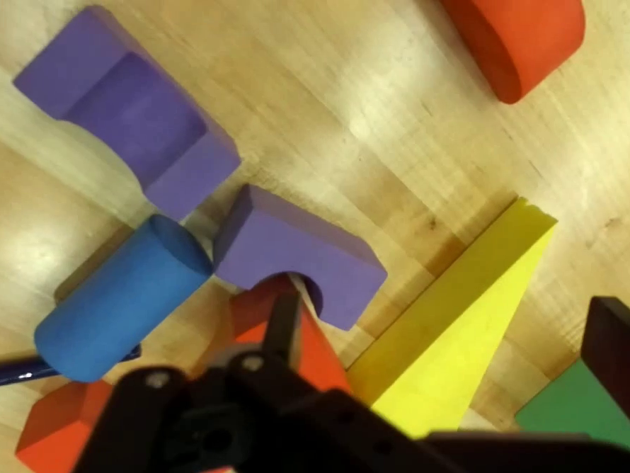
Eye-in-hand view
Width-wise, the blue cylinder at column 124, row 298 comes in at 3.5cm.
Checking the blue cylinder at column 124, row 298 against the yellow wedge at column 464, row 328, the farther from the camera turns out to be the yellow wedge.
Based on the photo, the length of the blue cylinder at column 124, row 298 is estimated at 8.3cm.
In camera coordinates, the red half-round block at column 522, row 43 has a depth of 21.8cm.
